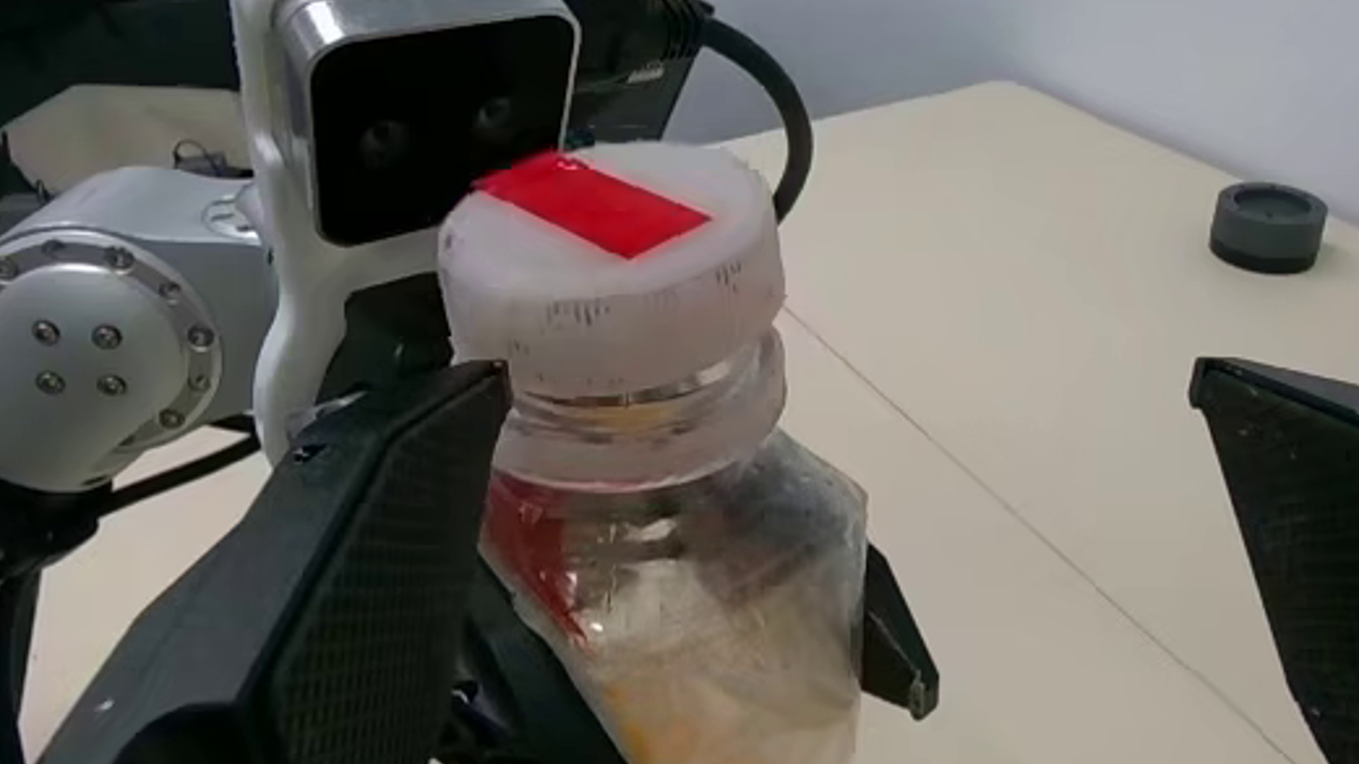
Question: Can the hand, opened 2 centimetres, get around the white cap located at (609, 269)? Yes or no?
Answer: No

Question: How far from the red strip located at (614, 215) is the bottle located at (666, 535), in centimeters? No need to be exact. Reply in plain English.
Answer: Straight-line distance, the bottle located at (666, 535) to the red strip located at (614, 215): 4 centimetres.

